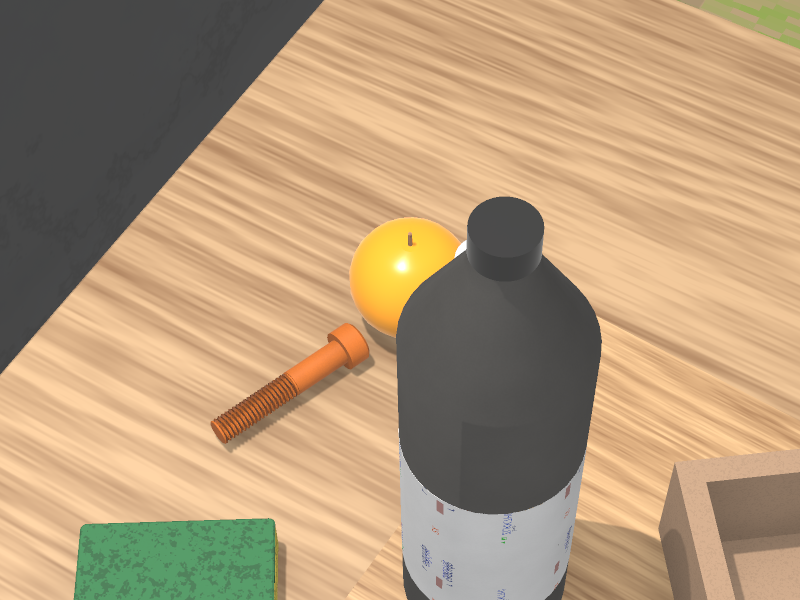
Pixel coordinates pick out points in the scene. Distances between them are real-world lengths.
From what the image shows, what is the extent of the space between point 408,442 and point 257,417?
0.727 feet

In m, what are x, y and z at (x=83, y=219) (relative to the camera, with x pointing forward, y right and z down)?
(1.066, -0.205, -0.052)

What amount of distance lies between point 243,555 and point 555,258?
280mm

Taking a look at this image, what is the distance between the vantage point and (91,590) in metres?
0.868

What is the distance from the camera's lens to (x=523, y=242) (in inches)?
25.07

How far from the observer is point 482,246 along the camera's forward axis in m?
0.636

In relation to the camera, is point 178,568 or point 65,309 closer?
point 178,568

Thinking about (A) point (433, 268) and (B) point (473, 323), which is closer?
(B) point (473, 323)

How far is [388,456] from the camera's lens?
3.089 feet

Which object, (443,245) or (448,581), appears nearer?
(448,581)

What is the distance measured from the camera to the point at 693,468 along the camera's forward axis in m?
0.847

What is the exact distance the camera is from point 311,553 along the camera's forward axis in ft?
2.976

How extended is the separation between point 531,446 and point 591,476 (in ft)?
0.791

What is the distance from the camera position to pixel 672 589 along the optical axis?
888mm

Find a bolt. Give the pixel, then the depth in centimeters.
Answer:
[294,381], 94.9 centimeters

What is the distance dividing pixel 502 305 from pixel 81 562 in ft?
1.100

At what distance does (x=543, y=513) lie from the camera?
75.6cm

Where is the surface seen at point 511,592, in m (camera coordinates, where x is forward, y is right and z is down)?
(0.815, 0.055, 0.144)
